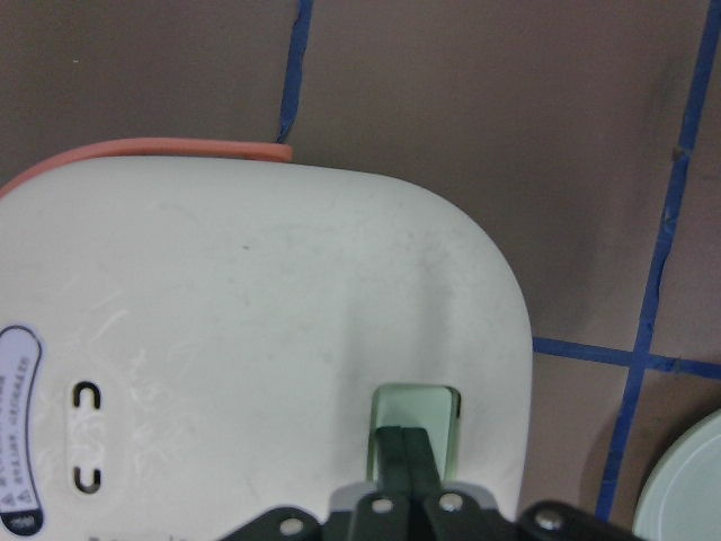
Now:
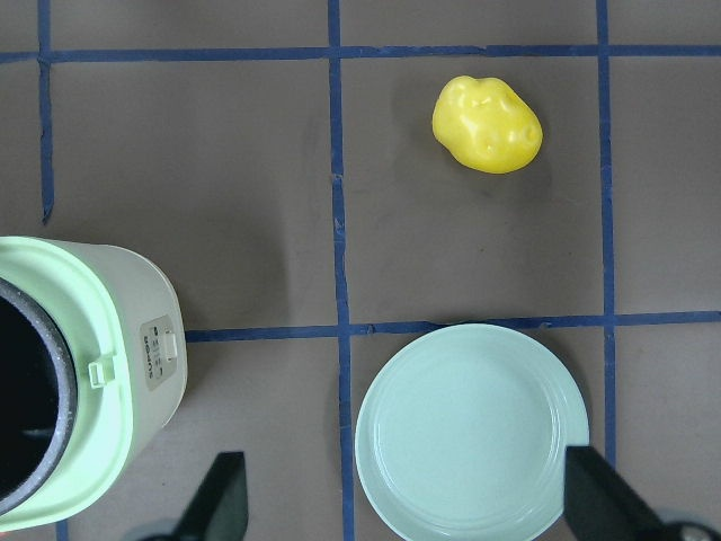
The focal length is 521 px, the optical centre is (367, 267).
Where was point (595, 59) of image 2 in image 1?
out of view
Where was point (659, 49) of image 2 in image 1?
out of view
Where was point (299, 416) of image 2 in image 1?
[554, 457]
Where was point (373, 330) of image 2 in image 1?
[678, 368]
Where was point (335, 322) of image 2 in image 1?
[630, 348]
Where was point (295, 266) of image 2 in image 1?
[597, 264]
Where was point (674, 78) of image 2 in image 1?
out of view
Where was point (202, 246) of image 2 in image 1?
[480, 214]
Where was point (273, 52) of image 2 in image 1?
out of view
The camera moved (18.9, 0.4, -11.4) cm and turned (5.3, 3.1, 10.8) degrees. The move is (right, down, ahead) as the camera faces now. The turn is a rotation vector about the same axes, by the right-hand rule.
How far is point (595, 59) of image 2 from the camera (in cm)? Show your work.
Same point in image 1: out of view, so can't triangulate
Depth by eye: about 45.9 cm
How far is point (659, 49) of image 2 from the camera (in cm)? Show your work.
Same point in image 1: out of view, so can't triangulate
Depth by eye: about 46.2 cm
